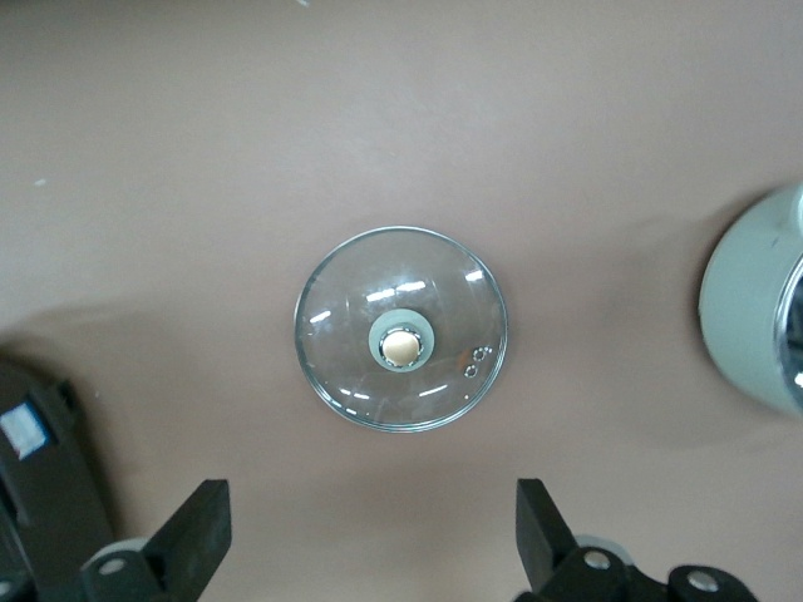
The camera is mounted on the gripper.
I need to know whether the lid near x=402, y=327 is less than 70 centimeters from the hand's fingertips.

Yes.

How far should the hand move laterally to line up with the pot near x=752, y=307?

32.4 centimeters right.

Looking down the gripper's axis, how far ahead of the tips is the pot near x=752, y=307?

Approximately 27.8 centimeters.

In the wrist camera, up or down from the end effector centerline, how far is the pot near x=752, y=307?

3.7 centimeters up.

